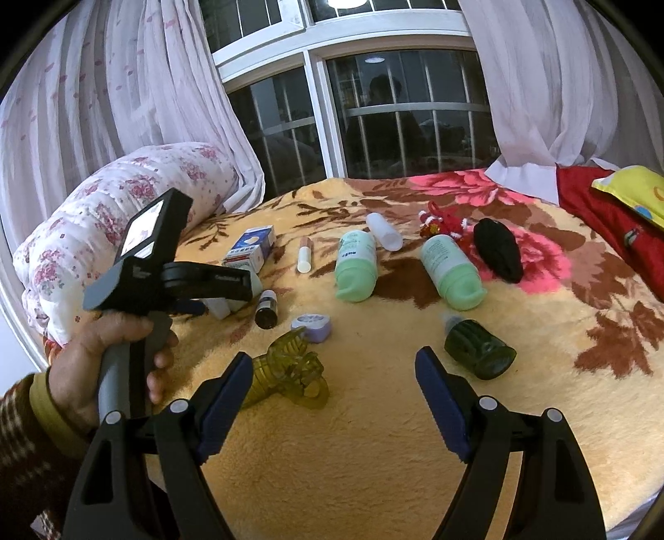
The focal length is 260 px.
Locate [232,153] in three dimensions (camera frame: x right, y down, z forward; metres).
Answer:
(-0.304, -0.398, 0.639)

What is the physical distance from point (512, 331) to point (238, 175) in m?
0.779

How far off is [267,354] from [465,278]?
0.608ft

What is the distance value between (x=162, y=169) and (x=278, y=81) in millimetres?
461

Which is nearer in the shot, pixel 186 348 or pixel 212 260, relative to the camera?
pixel 186 348

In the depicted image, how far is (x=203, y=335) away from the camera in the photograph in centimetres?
24.2

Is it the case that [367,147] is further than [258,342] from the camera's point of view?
Yes

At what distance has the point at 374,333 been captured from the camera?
0.227 metres

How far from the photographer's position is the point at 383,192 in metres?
0.549

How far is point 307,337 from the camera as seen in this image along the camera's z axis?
0.706ft

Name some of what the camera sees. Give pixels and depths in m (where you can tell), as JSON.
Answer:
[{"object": "purple round case", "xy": [313, 325], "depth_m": 0.217}, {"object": "white tube", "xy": [384, 230], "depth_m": 0.325}, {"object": "small dark vial", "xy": [266, 309], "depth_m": 0.247}, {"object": "lip tube", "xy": [304, 254], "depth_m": 0.345}, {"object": "dark green bottle", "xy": [479, 349], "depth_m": 0.143}, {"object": "floral quilt", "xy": [104, 233]}]

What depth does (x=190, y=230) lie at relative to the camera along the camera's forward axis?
1.928 ft

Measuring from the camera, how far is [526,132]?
1.113 feet

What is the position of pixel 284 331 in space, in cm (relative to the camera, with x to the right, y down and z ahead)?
(-4.8, 4.3, 24.4)

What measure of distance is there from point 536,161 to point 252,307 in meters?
0.631

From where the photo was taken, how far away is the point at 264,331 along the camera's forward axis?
24.4 cm

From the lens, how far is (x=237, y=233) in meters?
0.531

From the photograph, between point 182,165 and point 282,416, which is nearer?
point 282,416
